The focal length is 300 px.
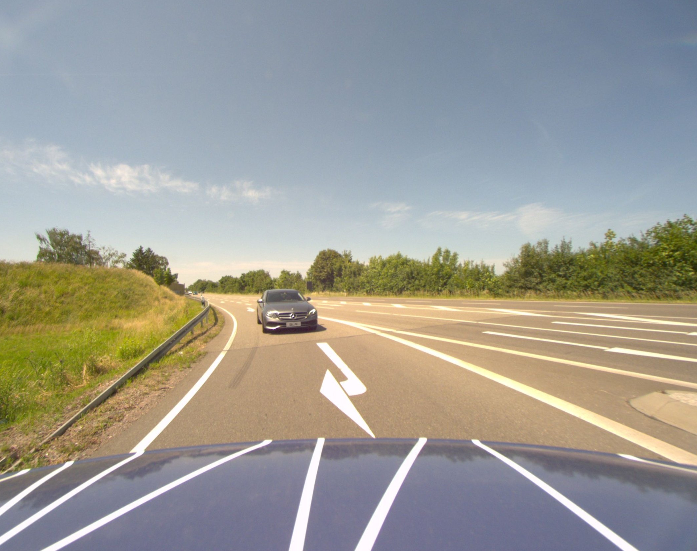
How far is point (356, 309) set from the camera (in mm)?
20535

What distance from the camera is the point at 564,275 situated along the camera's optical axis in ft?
79.8

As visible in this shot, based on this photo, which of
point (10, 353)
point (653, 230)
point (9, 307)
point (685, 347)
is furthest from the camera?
point (9, 307)

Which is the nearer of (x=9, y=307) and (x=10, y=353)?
(x=10, y=353)

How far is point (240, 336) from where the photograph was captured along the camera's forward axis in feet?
32.5

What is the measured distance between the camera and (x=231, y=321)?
1516 centimetres

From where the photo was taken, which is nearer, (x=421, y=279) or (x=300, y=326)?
(x=300, y=326)

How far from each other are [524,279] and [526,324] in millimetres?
17596

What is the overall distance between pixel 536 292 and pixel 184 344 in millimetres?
26290

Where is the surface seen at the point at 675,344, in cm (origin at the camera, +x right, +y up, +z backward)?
(734, -159, -748)

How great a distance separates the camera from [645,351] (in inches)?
277

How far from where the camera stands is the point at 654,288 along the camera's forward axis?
19668 mm

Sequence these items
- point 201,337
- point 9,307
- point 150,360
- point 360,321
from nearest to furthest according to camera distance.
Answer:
point 150,360, point 201,337, point 360,321, point 9,307

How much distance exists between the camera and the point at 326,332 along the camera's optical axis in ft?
34.0

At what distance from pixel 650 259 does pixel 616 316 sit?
32.3 ft

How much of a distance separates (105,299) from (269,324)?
117ft

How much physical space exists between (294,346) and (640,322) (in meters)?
11.7

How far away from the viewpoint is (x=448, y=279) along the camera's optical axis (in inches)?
1386

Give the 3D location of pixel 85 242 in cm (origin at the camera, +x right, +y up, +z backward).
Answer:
(-6766, 839, -7154)

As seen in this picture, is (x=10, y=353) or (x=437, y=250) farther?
(x=437, y=250)

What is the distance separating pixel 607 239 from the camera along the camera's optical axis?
23.1 metres

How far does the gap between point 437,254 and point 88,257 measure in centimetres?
8421

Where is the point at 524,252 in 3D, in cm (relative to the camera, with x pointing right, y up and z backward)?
(1445, 184, -2666)
